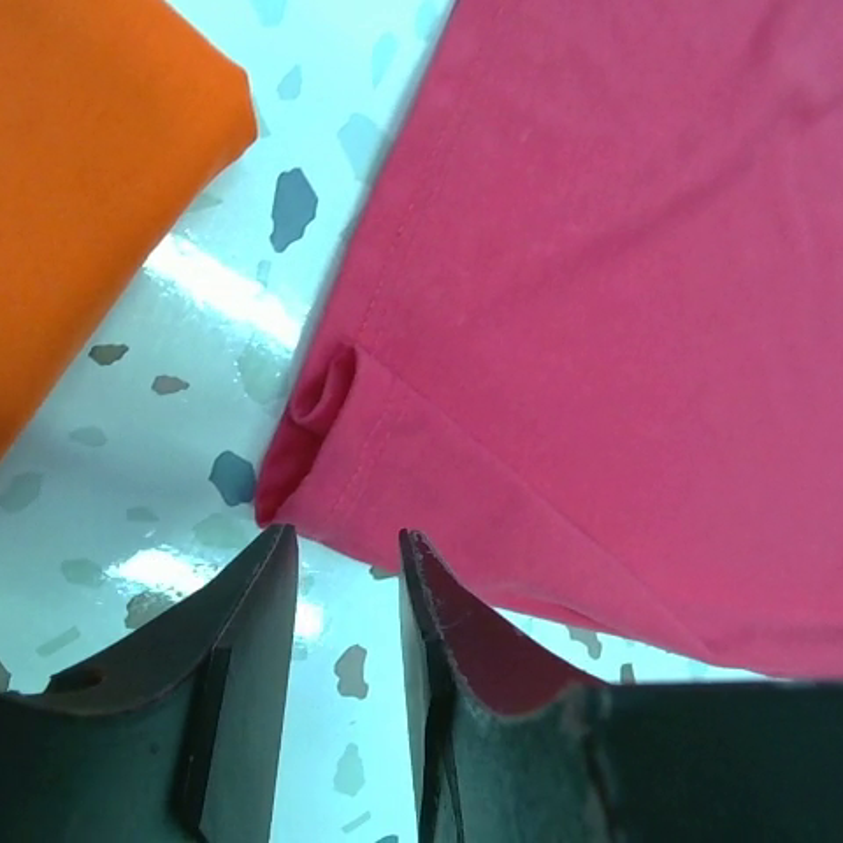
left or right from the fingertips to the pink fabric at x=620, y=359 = right
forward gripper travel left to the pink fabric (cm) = 9.9
